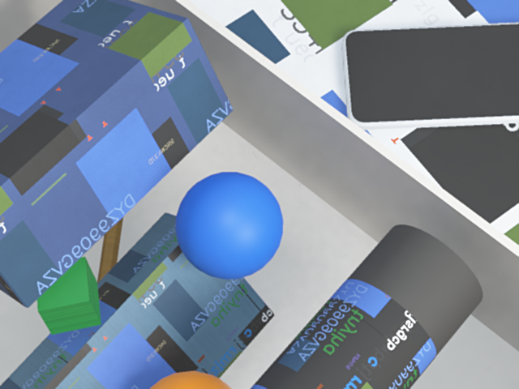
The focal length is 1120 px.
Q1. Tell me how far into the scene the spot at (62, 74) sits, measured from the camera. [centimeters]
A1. 58.1 cm

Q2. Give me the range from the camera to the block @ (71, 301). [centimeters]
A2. 56.9 cm

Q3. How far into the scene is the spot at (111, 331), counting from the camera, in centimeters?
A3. 59.2 cm

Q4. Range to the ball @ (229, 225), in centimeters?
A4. 56.0 cm

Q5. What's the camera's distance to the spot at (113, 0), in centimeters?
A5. 61.6 cm

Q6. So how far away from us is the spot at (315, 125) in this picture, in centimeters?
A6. 62.1 cm

